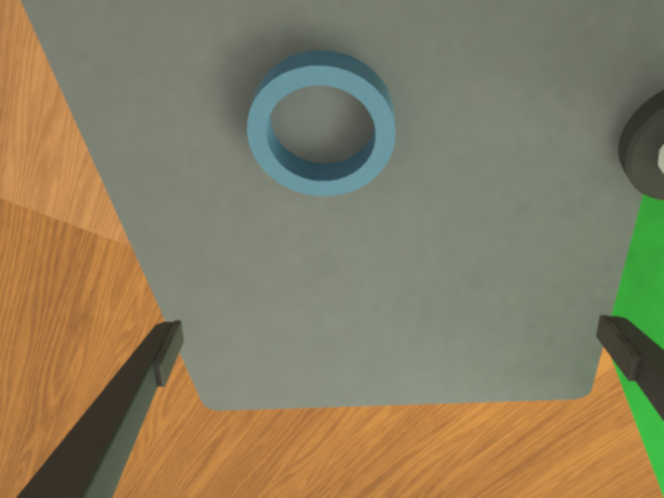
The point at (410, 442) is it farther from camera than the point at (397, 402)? Yep.
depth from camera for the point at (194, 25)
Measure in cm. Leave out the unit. 39.6
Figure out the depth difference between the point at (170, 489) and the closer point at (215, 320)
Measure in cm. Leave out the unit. 170.5
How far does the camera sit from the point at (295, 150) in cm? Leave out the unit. 45.6
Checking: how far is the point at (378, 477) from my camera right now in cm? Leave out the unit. 216.4
